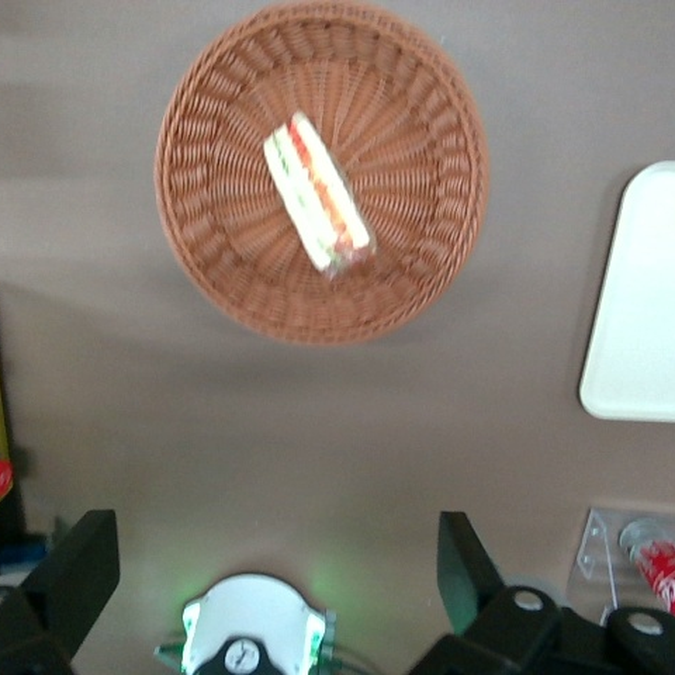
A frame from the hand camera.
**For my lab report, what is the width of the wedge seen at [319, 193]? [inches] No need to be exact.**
2 inches

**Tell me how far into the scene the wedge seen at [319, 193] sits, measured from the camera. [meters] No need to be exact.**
0.45 meters

